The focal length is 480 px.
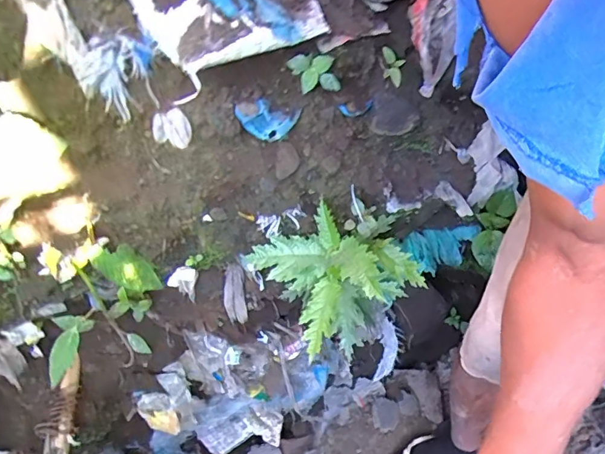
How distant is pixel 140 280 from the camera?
51.6 cm

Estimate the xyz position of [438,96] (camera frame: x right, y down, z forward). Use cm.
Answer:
(17.3, -16.5, 59.1)

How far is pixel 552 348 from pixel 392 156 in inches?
14.33

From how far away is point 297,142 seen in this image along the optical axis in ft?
1.92

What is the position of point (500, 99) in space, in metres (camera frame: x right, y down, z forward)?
(0.090, -0.058, 0.209)

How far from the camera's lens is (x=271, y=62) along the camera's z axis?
52.1 centimetres

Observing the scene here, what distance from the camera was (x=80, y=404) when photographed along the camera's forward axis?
655mm

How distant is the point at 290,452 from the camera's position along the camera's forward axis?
96.7cm

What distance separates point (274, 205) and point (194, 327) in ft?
0.80

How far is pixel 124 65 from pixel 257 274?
0.31 meters

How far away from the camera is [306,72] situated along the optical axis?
50.6 cm

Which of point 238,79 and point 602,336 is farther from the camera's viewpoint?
point 238,79

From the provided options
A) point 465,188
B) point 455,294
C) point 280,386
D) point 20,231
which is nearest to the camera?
point 20,231

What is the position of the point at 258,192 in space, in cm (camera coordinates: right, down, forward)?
(-5.3, -4.3, 60.4)

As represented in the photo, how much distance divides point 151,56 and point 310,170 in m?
0.22

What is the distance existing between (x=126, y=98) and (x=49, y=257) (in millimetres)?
209

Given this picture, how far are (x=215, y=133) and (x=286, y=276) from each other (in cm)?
20.6

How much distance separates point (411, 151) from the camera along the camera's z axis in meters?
0.65

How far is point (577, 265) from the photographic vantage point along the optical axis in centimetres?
31.4

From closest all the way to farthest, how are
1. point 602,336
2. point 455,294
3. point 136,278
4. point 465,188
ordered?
point 602,336
point 136,278
point 465,188
point 455,294

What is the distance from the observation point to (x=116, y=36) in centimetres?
46.7

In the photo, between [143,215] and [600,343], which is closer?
[600,343]

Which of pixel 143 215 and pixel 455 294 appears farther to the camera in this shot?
pixel 455 294
